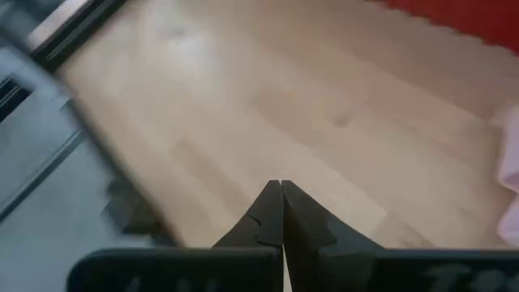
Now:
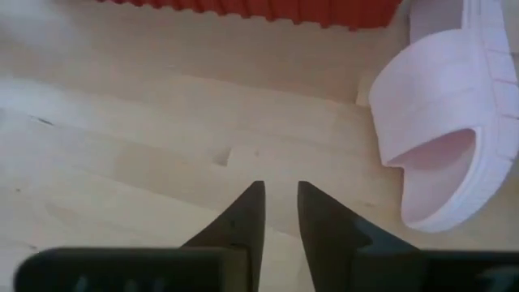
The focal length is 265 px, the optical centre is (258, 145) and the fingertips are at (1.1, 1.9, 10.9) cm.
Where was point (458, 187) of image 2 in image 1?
out of view
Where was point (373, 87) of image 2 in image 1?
[512, 111]
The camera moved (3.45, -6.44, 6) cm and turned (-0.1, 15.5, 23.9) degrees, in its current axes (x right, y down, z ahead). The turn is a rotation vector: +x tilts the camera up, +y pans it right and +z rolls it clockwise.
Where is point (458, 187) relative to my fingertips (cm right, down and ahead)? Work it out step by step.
Match in image 1: out of view, so can't triangulate
Depth ≈ 16.9 cm
Right of the camera ≈ 13.0 cm
Down from the camera ≈ 2.8 cm
Offset = (right, down, depth) - fingertips = (13.0, 2.8, 16.9) - (1.1, 1.9, 10.9) = (11.9, 0.9, 6.0) cm
Between the fingers? no
